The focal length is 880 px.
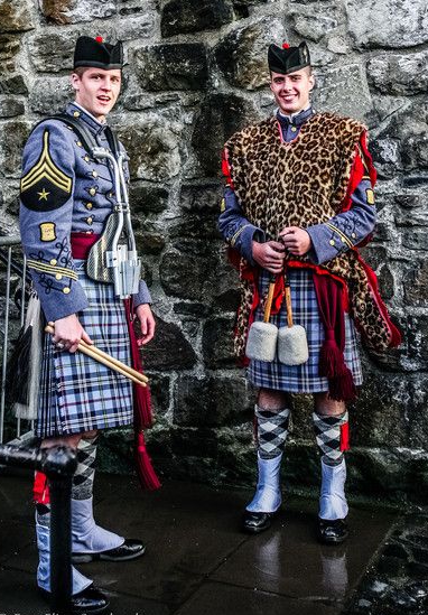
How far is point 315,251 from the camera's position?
3.26 m

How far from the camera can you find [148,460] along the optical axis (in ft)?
10.9

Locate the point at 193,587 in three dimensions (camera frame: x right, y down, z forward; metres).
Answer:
(-0.07, 0.97, 3.07)

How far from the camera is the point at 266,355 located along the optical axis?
3352mm

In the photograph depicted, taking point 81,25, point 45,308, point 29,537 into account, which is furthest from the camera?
point 81,25

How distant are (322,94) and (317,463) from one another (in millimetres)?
1630

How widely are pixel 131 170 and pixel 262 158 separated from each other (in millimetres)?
959

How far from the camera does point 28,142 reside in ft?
9.86

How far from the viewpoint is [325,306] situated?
3.37 metres

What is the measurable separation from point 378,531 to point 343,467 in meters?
0.29

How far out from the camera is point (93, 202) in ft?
10.0

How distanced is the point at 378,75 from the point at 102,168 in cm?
136

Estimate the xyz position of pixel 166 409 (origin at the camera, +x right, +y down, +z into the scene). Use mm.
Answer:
(-228, 488, 4225)

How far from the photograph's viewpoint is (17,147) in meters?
4.43

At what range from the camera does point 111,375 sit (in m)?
3.09

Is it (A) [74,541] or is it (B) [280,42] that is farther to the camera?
(B) [280,42]

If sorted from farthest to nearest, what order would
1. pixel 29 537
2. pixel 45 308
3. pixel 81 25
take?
pixel 81 25
pixel 29 537
pixel 45 308

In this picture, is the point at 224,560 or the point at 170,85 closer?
the point at 224,560

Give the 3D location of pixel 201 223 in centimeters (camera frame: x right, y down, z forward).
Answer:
(-6, -39, 407)

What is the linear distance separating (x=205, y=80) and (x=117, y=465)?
190 cm

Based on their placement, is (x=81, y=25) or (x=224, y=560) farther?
(x=81, y=25)

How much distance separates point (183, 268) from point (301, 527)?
1298 millimetres

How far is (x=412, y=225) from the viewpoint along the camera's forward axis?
3.72m
